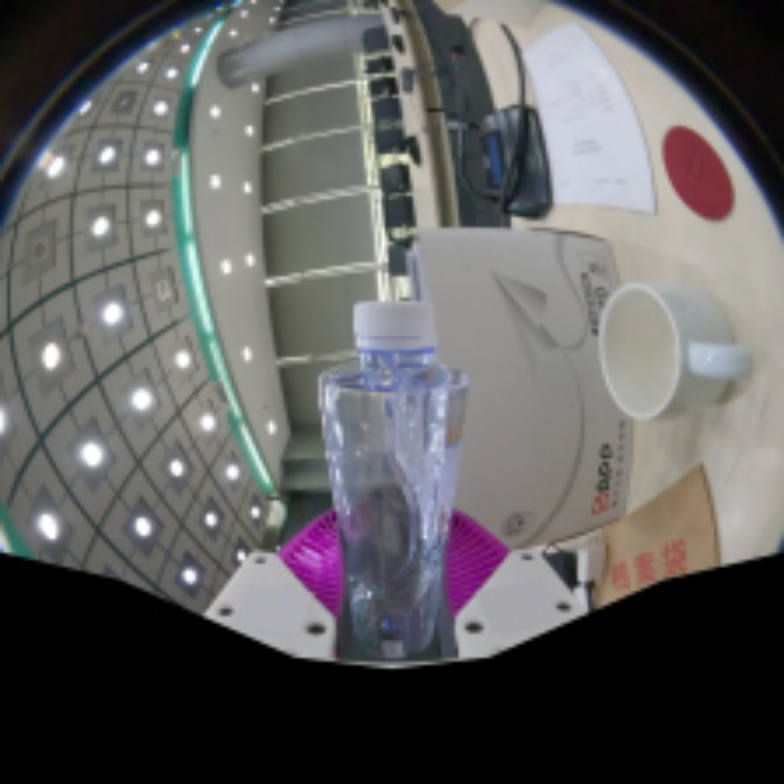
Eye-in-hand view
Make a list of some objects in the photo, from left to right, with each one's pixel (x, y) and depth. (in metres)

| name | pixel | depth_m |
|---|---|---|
| black power adapter | [519, 176] | 0.357 |
| white cardboard box | [544, 439] | 0.240 |

